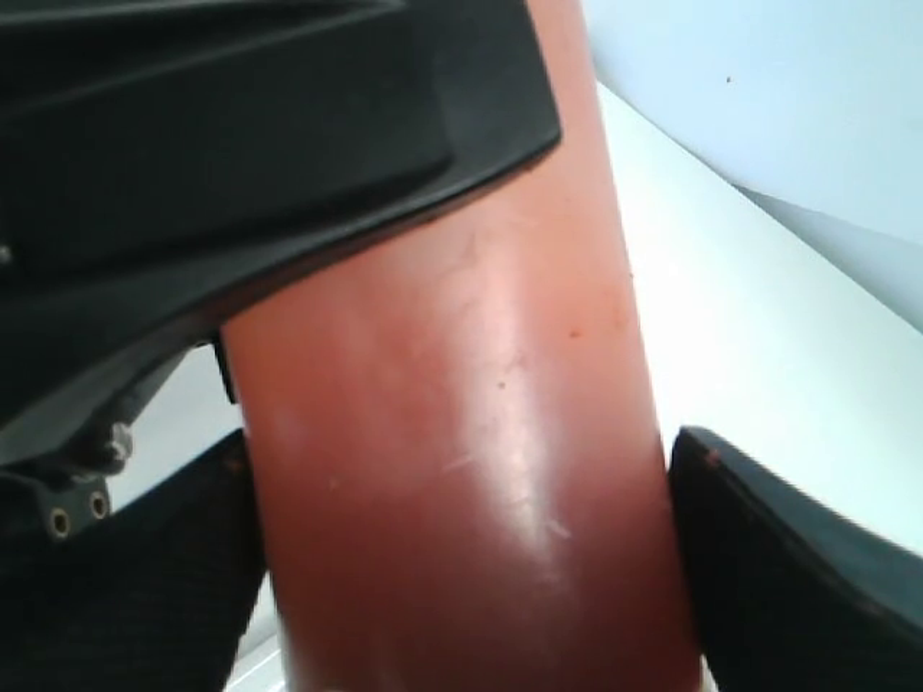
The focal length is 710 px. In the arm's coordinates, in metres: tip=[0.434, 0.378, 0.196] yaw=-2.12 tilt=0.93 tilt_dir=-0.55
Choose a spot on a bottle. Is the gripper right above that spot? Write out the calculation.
Bottle: pixel (462, 476)
Going straight down, the gripper lands at: (469, 516)
Offset right in the picture ≈ -0.003 m
Offset up in the picture ≈ -0.007 m (measured in the arm's xy plane; from this camera angle, the point appears above the landing spot)
Picture right, in the arm's axes = (cos(yaw), sin(yaw)) = (cos(-2.12), sin(-2.12)) = (-0.522, -0.853)
Picture up, in the arm's axes = (-sin(yaw), cos(yaw)) = (0.853, -0.522)
Move = offset right · picture right + offset up · picture up = -0.003 · (-0.522, -0.853) + (-0.007) · (0.853, -0.522) = (-0.004, 0.006) m
Target = tip + move = (0.434, 0.378) + (-0.004, 0.006) = (0.430, 0.384) m
Length of the move = √((-0.004)² + 0.006²) = 0.007 m
Lined up (within 0.02 m)? 0.007 < 0.02, so yes
